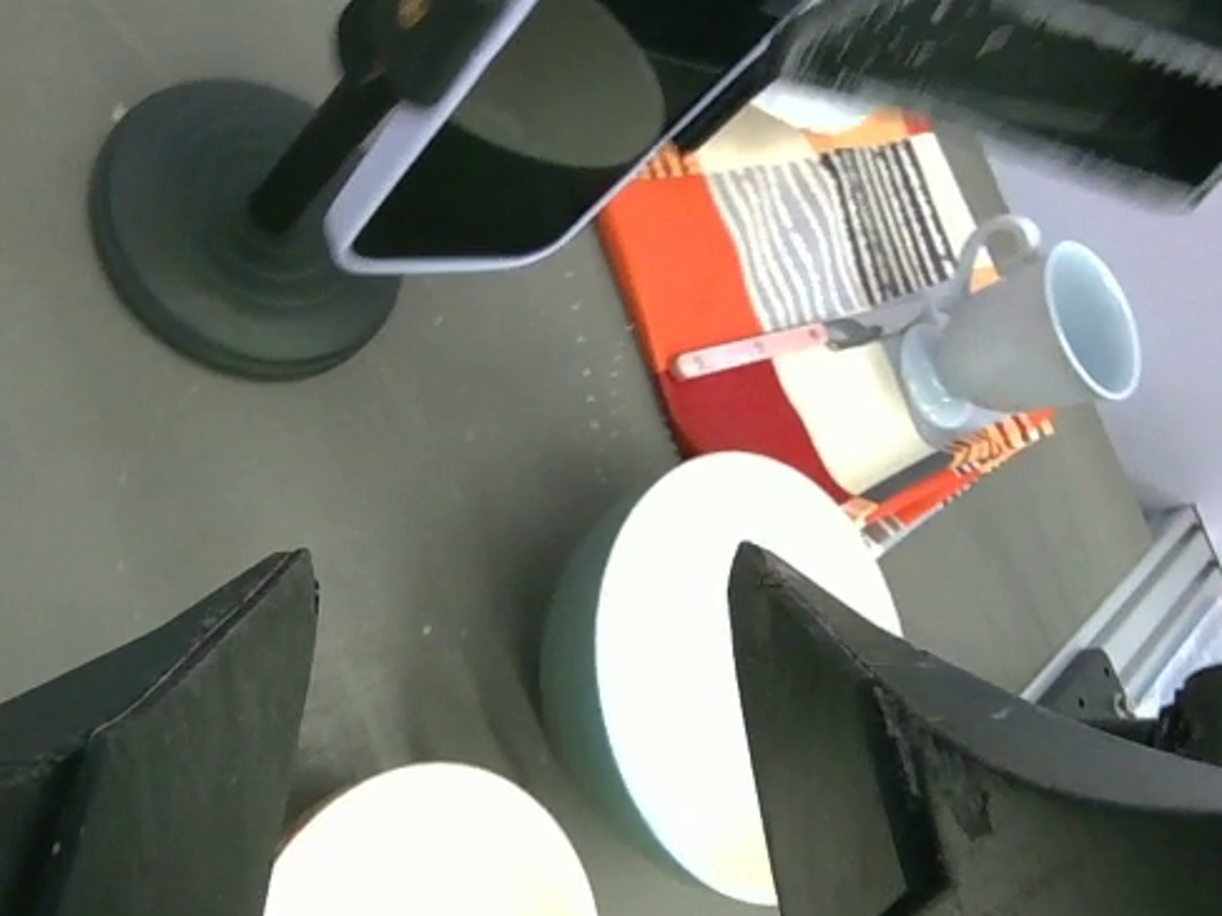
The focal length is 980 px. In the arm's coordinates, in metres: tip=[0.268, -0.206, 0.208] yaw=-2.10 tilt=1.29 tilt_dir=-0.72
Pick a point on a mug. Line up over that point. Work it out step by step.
Mug: pixel (1047, 340)
Where the gripper would land: (175, 695)
Error right in the picture ≈ 0.378 m
Error up in the picture ≈ 0.189 m
Picture right, in the arm's axes = (cos(yaw), sin(yaw)) = (cos(-2.10), sin(-2.10)) = (-0.505, -0.863)
Picture up, in the arm's axes = (-sin(yaw), cos(yaw)) = (0.863, -0.505)
Move = error right * picture right + error up * picture up = 0.378 * (-0.505, -0.863) + 0.189 * (0.863, -0.505) = (-0.028, -0.422) m
Goal = tip + move = (0.268, -0.206) + (-0.028, -0.422) = (0.240, -0.628) m
Distance to move = sqrt((-0.028)^2 + (-0.422)^2) = 0.423 m
Lined up before moving (within 0.02 m)? 0.423 >= 0.02, so no
